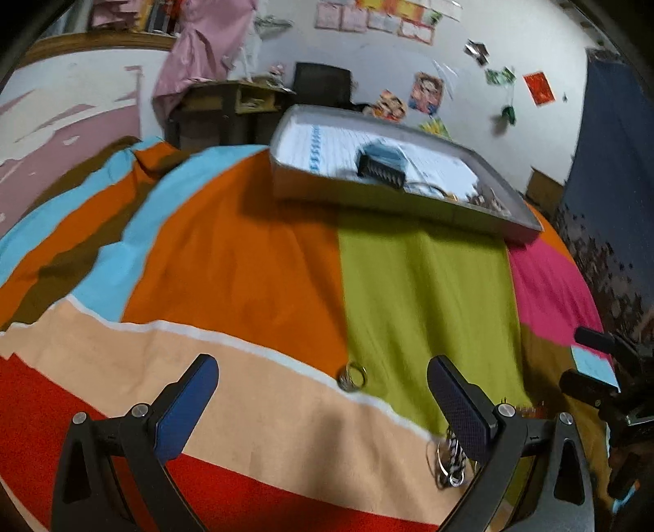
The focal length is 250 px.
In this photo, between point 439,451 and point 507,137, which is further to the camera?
point 507,137

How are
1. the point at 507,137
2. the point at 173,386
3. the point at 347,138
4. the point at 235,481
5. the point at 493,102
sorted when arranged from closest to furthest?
the point at 173,386, the point at 235,481, the point at 347,138, the point at 493,102, the point at 507,137

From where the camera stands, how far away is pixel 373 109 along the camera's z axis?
5.325ft

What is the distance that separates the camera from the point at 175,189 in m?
0.293

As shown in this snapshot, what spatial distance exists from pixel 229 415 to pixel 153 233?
0.218 meters

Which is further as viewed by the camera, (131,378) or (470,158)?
(470,158)

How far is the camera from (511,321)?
0.210 meters

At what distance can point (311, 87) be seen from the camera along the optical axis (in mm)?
1363

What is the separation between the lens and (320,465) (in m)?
0.114

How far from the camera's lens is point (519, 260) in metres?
0.247

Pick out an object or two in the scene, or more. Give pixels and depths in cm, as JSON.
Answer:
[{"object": "colour-blocked bedspread", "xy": [254, 254], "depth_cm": 20.7}, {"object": "grey tray", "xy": [393, 197], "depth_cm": 20.7}]

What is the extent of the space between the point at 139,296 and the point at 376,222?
230 millimetres

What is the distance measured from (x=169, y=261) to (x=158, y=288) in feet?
0.101

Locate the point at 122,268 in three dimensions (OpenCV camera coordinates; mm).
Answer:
(-211, -18, 204)

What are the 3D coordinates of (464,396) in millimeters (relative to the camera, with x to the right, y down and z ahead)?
(50, 39, 73)

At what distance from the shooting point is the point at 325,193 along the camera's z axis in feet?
0.682

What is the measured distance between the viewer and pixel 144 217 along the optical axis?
266 millimetres

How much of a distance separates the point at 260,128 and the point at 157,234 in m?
2.015
